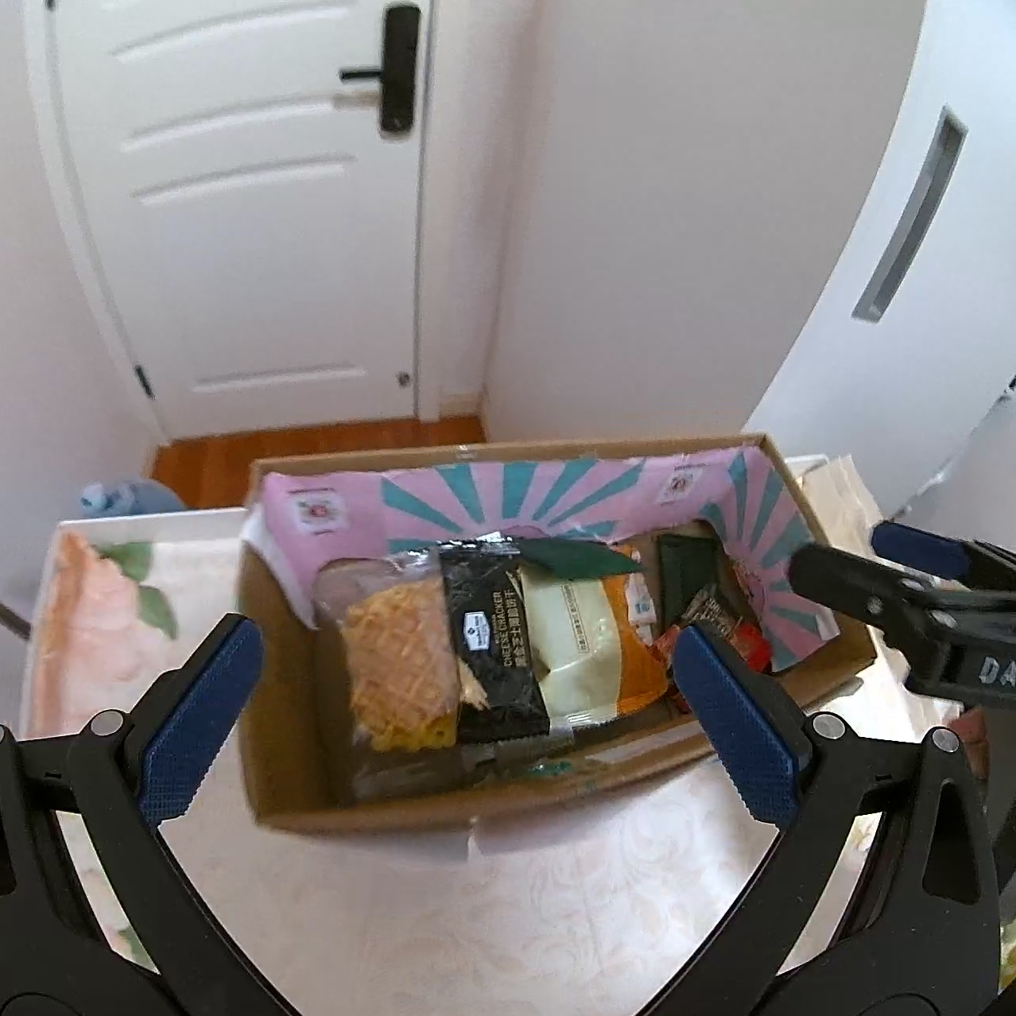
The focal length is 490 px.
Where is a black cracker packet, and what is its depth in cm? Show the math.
Pixel: (480, 571)
Edge pixels: (452, 644), (528, 636)
Size in the image = √((528 − 452)² + (644 − 636)²) = 76 px
Real size ≈ 3.3 cm
Distance from the camera = focal length × real size / size in the image = 490 × 3.3 / 76 = 21.3 cm
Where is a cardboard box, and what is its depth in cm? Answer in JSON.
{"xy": [286, 779], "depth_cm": 16.9}
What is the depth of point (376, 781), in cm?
18.9
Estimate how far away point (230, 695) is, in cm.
8.6
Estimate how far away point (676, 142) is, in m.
0.359
